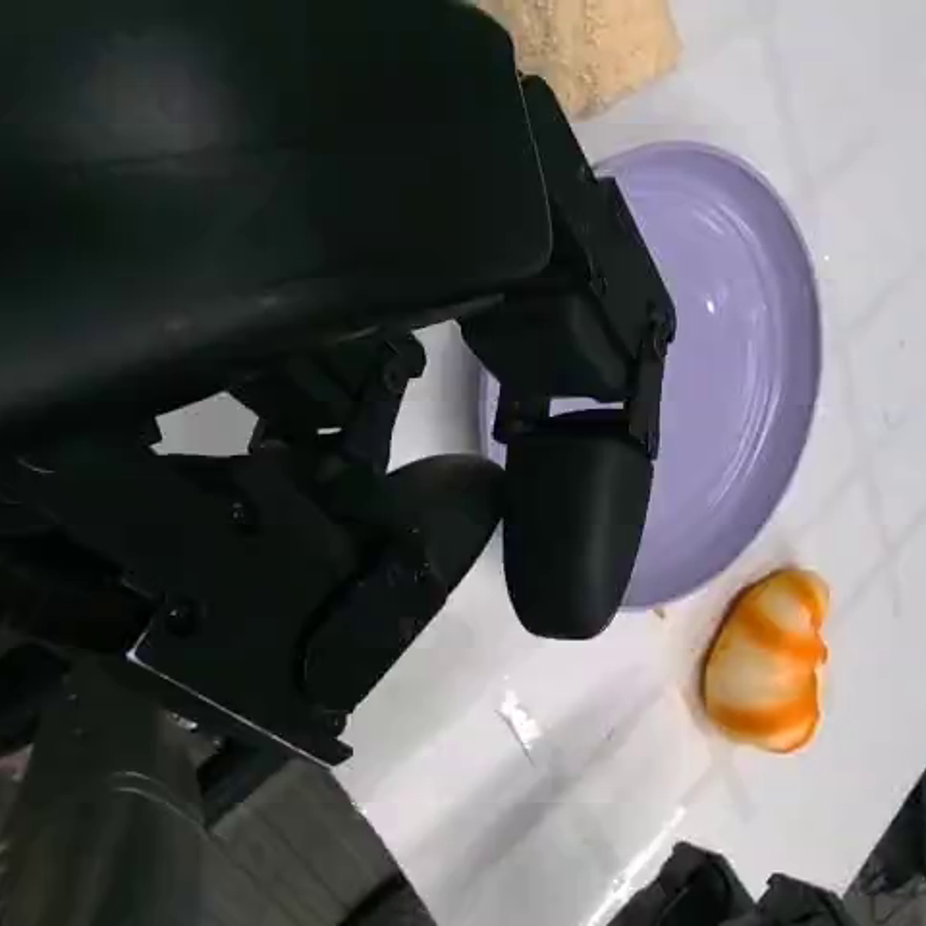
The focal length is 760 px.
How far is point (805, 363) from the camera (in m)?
0.382
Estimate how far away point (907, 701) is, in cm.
58.9
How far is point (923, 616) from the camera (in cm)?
57.5
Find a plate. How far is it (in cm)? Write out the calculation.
Position in the image: (718, 230)
Edges: (703, 144), (728, 564)
Size in the image = √((728 − 703)² + (564 − 144)²) = 421 px
True size ≈ 19.4 cm
Depth = focal length × true size / size in the image = 760 × 19.4 / 421 = 35.0 cm
